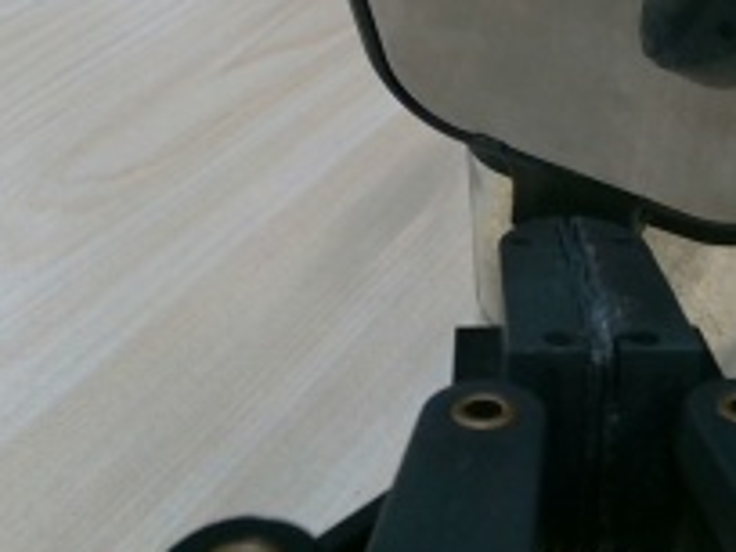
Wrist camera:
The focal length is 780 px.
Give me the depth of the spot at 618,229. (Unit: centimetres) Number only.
11.9
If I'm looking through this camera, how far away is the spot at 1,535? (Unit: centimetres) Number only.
20.3
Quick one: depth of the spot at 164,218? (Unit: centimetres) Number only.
25.8
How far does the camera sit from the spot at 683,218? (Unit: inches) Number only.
4.3
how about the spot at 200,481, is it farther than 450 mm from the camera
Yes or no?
no
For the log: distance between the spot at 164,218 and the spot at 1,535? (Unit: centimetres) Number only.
9.8
